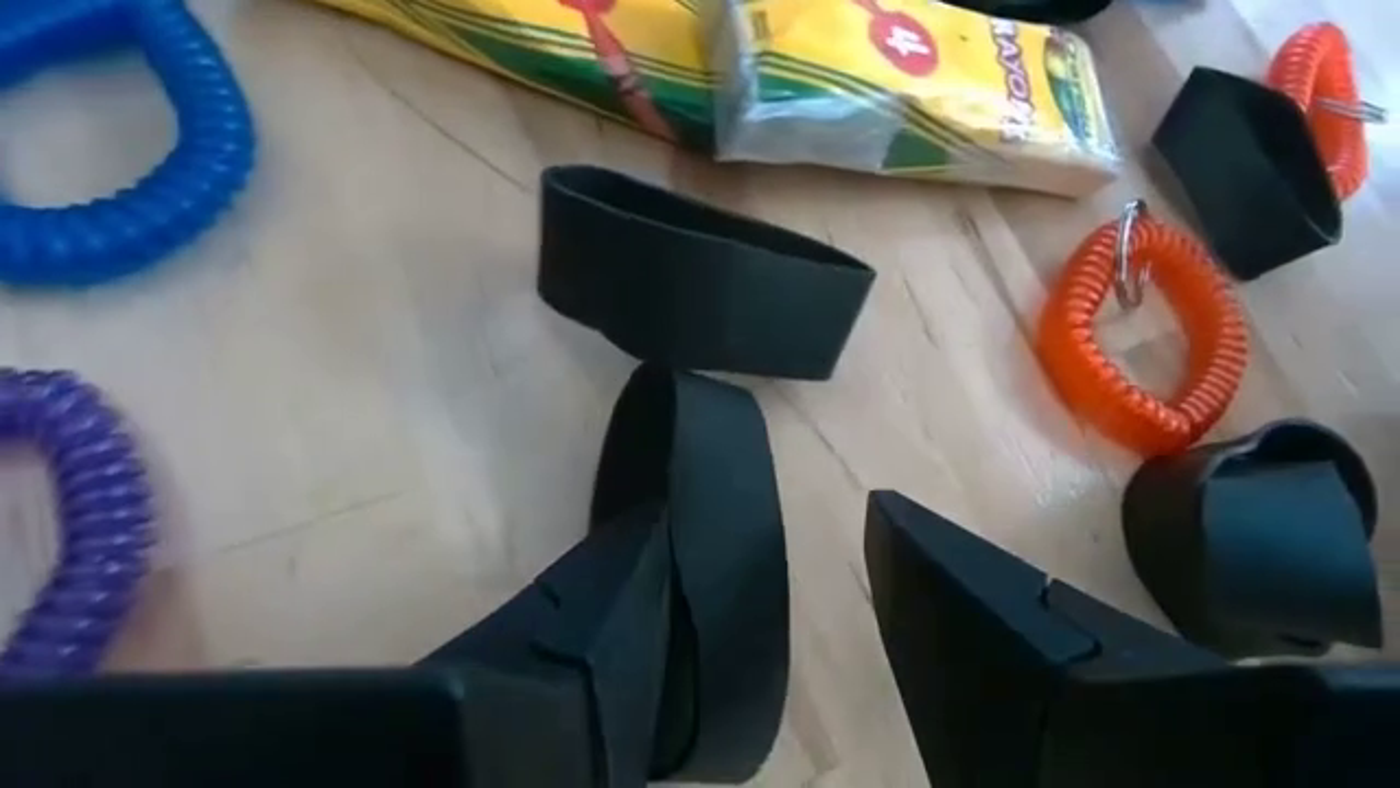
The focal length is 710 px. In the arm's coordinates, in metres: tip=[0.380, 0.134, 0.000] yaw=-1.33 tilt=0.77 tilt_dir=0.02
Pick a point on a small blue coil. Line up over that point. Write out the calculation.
Small blue coil: at (71, 248)
Going straight down, the gripper lands at: (784, 513)
Gap right in the picture ≈ -0.104 m
Gap up in the picture ≈ 0.032 m
Picture right, in the arm's axes = (cos(yaw), sin(yaw)) = (cos(-1.33), sin(-1.33)) = (0.238, -0.971)
Picture up, in the arm's axes = (-sin(yaw), cos(yaw)) = (0.971, 0.238)
Move = gap right × picture right + gap up × picture up = -0.104 × (0.238, -0.971) + 0.032 × (0.971, 0.238) = (0.006, 0.109) m
Goal = tip + move = (0.380, 0.134) + (0.006, 0.109) = (0.386, 0.243) m
Distance to move = √(0.006² + 0.109²) = 0.109 m
Lined up already (within 0.02 m)? 0.109 ≥ 0.02, so no
